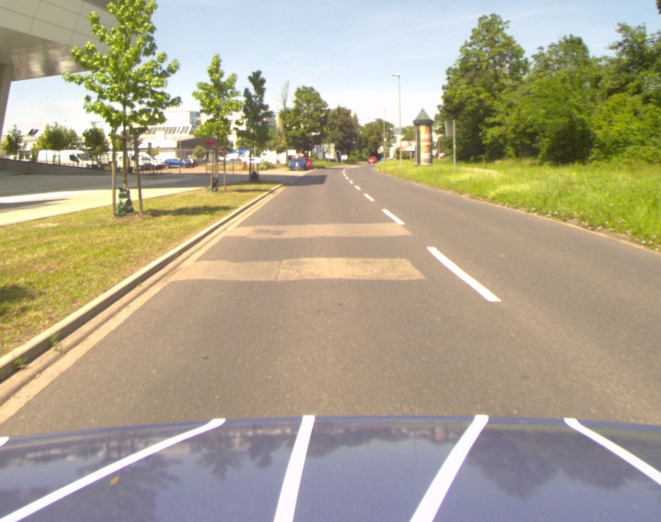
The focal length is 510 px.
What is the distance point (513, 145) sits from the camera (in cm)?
5142

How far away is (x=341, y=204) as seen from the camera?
50.7ft

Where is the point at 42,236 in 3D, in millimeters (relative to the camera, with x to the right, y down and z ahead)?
(-5605, -492, 9796)

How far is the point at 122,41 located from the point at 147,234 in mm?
4654

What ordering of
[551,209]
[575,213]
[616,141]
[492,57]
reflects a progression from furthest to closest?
[492,57]
[616,141]
[551,209]
[575,213]

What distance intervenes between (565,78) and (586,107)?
2.50 m

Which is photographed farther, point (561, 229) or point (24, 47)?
point (24, 47)

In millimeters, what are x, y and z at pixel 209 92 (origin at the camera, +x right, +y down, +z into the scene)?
(-4749, -6495, 18849)

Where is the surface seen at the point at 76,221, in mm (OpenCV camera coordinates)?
(-6126, -967, 12067)

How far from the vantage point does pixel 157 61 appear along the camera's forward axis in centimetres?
1073

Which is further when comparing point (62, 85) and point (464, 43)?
point (464, 43)

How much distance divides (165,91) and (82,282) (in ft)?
20.0

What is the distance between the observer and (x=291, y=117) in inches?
2482

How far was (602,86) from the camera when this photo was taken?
3889cm

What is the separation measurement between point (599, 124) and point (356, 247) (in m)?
34.0

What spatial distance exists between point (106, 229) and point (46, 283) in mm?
4229

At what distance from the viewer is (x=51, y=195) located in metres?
21.3

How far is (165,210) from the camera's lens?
555 inches

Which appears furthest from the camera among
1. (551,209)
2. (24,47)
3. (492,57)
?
(492,57)

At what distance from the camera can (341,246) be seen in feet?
28.8

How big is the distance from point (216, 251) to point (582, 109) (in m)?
34.7

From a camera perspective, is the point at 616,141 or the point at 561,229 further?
the point at 616,141

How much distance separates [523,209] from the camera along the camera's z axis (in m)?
14.2
